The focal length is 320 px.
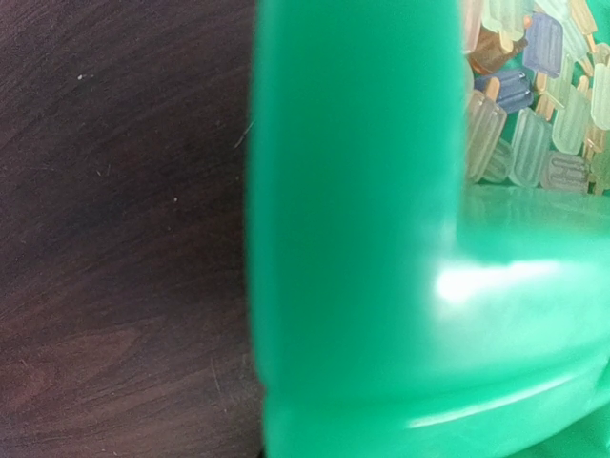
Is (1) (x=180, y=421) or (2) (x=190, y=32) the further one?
(1) (x=180, y=421)

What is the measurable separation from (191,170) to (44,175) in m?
0.09

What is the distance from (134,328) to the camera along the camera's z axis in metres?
0.15

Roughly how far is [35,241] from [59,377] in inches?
3.35

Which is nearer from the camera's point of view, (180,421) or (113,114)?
(113,114)

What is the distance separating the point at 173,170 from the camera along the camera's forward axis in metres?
0.14

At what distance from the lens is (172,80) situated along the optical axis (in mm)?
132

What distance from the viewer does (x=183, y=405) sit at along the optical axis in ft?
0.51

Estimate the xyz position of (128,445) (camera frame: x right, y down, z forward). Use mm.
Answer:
(-119, 133, 154)

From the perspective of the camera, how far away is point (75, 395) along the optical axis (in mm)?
146

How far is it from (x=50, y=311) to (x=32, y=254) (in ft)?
0.11

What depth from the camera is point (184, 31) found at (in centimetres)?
12.8

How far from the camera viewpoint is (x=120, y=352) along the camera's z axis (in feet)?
0.48

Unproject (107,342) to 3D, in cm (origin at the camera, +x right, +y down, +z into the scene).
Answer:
(-11.2, 5.6, 14.5)

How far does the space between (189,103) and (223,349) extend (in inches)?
4.79

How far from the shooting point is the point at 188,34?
12.9 cm

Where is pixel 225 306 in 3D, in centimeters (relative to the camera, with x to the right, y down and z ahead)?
(-4.2, 3.3, 14.9)

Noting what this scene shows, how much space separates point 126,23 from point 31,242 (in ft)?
0.43

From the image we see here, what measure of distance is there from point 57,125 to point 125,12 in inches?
2.77

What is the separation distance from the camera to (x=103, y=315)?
0.14 metres
